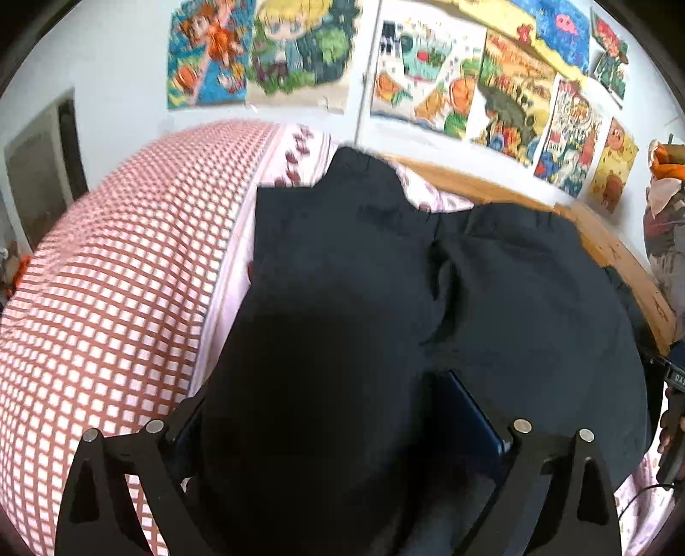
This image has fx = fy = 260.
camera range to the surface at x=467, y=341: 4.5 inches
closest to lens, the surface at x=234, y=92 or the surface at x=210, y=387: the surface at x=210, y=387
depth to the surface at x=498, y=112: 18.8 inches
the surface at x=144, y=125 range from camera: 19.7 inches
the surface at x=185, y=382/the surface at x=337, y=335 farther from lens: the surface at x=185, y=382
range the surface at x=234, y=92 to the surface at x=498, y=112: 27.1 inches
